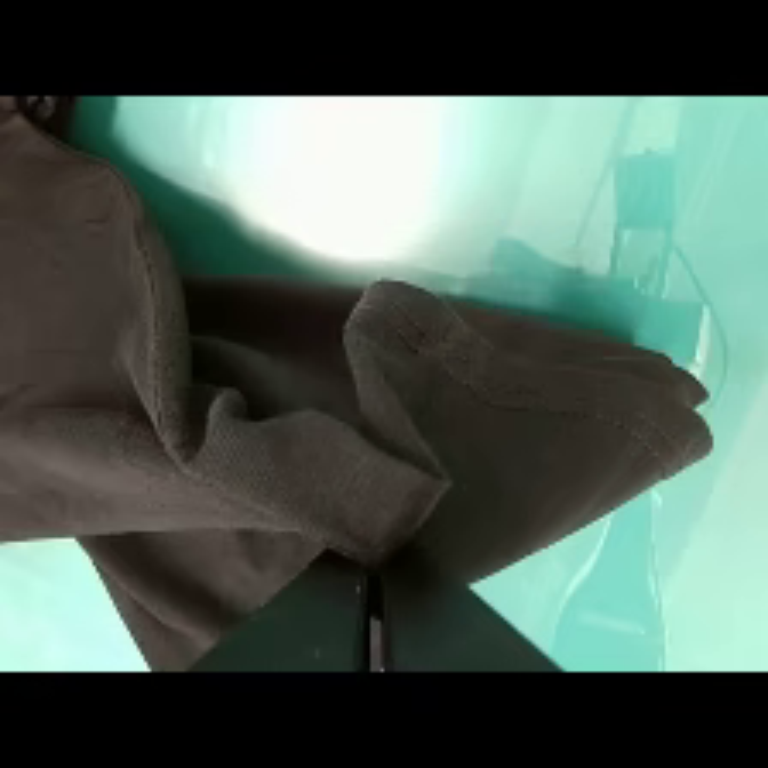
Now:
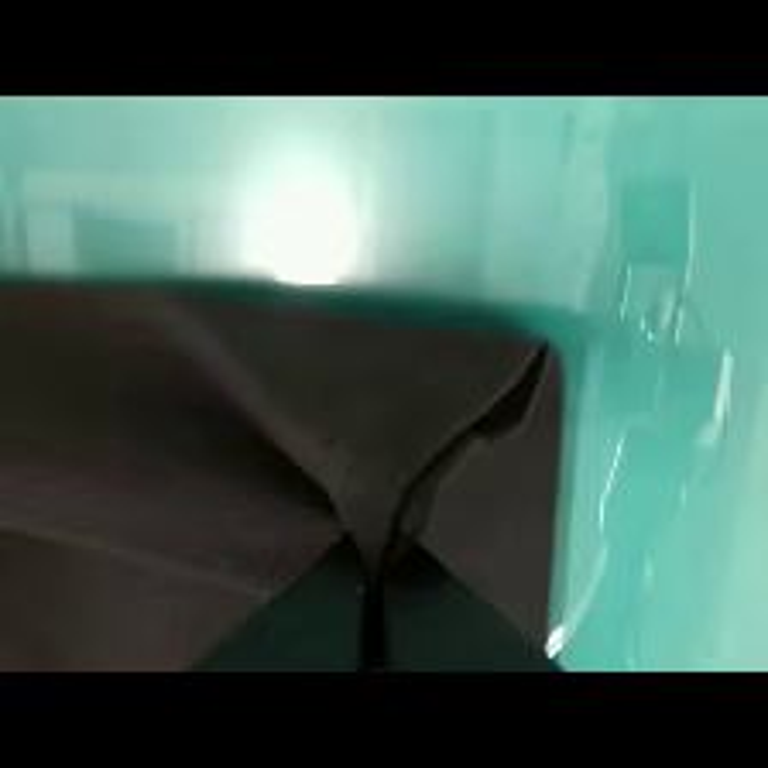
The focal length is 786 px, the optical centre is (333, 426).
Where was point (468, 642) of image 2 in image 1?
on the gripper
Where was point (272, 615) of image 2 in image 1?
on the gripper
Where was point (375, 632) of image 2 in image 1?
on the gripper
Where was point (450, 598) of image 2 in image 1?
on the gripper
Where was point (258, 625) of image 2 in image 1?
on the gripper
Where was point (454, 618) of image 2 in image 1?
on the gripper
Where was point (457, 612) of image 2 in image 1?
on the gripper
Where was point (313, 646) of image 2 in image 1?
on the gripper
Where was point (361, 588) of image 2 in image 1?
on the gripper
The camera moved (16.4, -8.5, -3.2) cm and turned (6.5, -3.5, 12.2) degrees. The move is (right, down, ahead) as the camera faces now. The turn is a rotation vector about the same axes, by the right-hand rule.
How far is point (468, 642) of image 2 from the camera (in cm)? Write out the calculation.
Same point in image 1: it moves with the camera, so can't triangulate
Depth ≈ 11.0 cm
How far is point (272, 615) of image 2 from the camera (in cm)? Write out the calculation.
Same point in image 1: it moves with the camera, so can't triangulate
Depth ≈ 11.9 cm
